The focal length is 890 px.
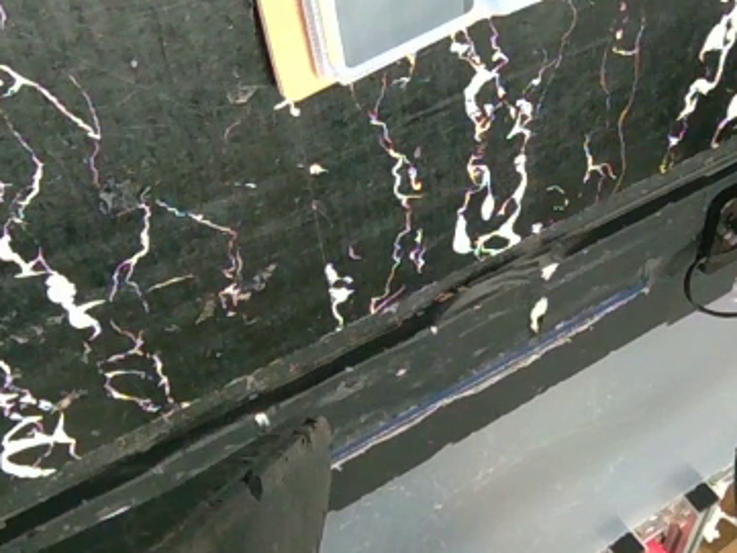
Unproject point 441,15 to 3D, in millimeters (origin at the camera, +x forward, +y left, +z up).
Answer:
(310, -27, 90)

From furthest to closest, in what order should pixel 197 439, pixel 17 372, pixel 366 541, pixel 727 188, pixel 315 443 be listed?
1. pixel 366 541
2. pixel 727 188
3. pixel 197 439
4. pixel 17 372
5. pixel 315 443

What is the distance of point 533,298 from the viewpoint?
48.8 cm

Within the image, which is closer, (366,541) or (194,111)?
(194,111)

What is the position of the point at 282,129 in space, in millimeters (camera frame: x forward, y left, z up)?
(325, 28, 51)

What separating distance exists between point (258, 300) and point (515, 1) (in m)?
0.16

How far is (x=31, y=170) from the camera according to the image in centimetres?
29.1

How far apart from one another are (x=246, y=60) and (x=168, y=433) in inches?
7.11

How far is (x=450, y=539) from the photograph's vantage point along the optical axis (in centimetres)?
64.7

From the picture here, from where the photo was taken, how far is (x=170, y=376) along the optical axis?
38.2 cm

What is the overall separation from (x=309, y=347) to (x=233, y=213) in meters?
0.10

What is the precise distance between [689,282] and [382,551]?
0.907ft

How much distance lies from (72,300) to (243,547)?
0.775 ft

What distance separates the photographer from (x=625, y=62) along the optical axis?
392mm

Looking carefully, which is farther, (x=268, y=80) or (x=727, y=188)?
(x=727, y=188)

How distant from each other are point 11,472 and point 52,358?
2.40 inches

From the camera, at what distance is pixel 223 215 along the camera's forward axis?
339 mm

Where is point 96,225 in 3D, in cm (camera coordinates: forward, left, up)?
(31.5, 8.7, 1.6)

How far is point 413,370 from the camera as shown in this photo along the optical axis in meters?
0.47

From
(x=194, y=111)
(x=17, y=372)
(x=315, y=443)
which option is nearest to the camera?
(x=315, y=443)

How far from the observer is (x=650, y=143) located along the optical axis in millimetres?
445

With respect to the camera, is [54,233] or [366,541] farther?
[366,541]

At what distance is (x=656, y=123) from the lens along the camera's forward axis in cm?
43.4
